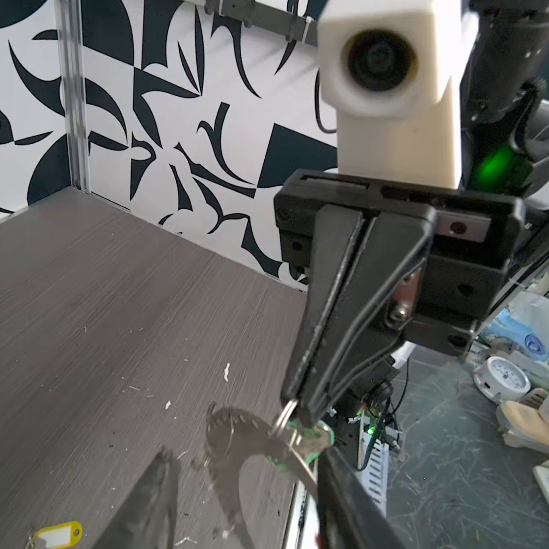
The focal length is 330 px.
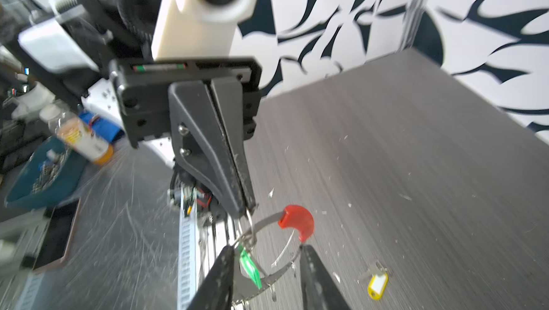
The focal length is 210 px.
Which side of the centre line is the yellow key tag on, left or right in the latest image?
right

